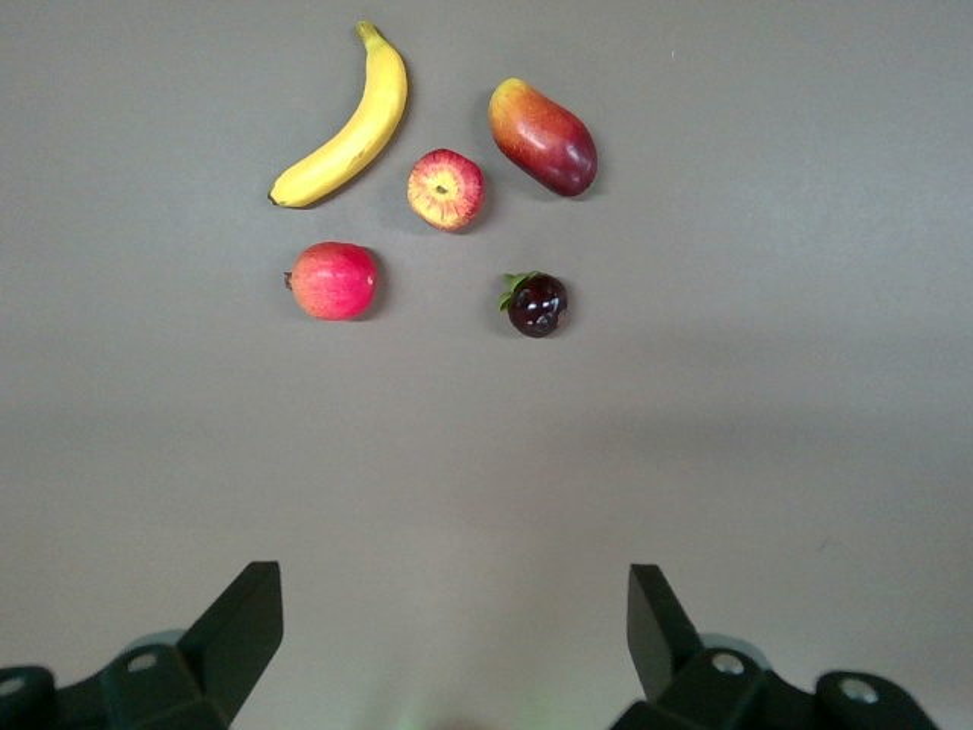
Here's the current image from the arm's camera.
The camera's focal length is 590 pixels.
(1) Straight-line distance from the fingertips of the gripper to the apple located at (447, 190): greater than 0.8 meters?
Solution: Nope
(2) which way from the small dark fruit located at (535, 297) is the gripper in the image, left or right?
Solution: Left
(3) Assess: does a 0.7 meters forward motion of the gripper take the fingertips past the small dark fruit located at (535, 297)?
Solution: Yep
